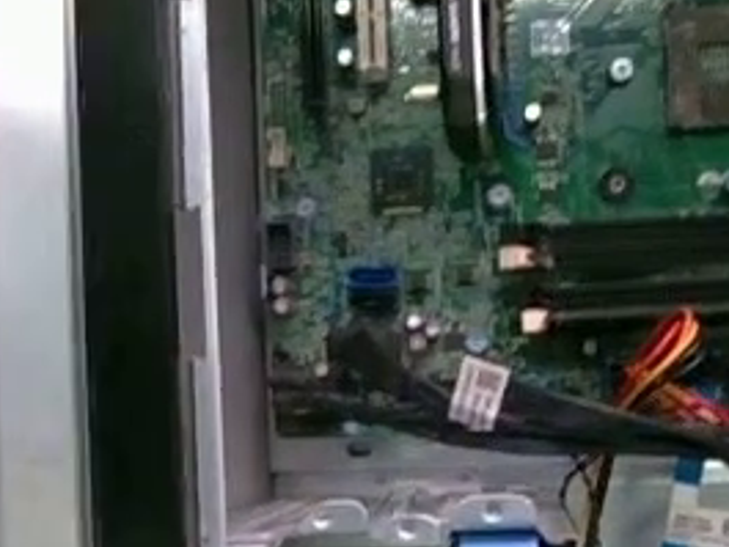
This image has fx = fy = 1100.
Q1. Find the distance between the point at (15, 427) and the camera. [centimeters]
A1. Around 40.3 cm.

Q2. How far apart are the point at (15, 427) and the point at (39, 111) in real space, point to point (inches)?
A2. Straight line: 4.7 in.

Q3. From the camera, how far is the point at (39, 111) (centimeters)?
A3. 41.9 cm.

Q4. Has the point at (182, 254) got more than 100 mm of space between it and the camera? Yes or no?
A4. Yes

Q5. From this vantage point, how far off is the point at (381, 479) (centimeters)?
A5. Somewhere near 37.9 cm.

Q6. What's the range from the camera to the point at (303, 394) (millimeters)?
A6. Roughly 341 mm.

